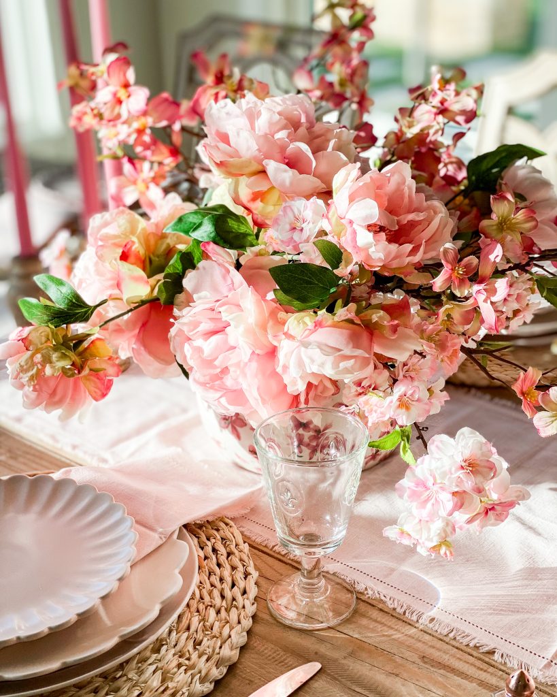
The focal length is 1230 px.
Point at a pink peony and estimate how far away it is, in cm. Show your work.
Location: (133, 279)
Edges: (127, 209), (145, 374)
Apparent size = sqrt((145 - 127)^2 + (374 - 209)^2) = 166 px
Actual size ≈ 12.8 cm
Depth = focal length * actual size / apparent size = 1230 * 12.8 / 166 = 94.8 cm
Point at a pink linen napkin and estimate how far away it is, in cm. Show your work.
Location: (171, 491)
Edges: (53, 475), (260, 492)
Apparent size = sqrt((260 - 53)^2 + (492 - 475)^2) = 208 px
Actual size ≈ 16.9 cm
Depth = focal length * actual size / apparent size = 1230 * 16.9 / 208 = 99.9 cm
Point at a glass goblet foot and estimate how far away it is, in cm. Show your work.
Location: (311, 602)
Edges: (266, 601), (355, 603)
Apparent size = sqrt((355 - 266)^2 + (603 - 601)^2) = 89 px
Actual size ≈ 6.5 cm
Depth = focal length * actual size / apparent size = 1230 * 6.5 / 89 = 89.8 cm
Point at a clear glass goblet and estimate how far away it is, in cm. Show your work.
Location: (312, 506)
Edges: (312, 408), (312, 627)
Apparent size = 627 - 408 = 219 px
Actual size ≈ 15.7 cm
Depth = focal length * actual size / apparent size = 1230 * 15.7 / 219 = 88.2 cm
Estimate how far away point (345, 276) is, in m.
0.83
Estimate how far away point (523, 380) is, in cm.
86.4
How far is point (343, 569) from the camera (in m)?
0.94
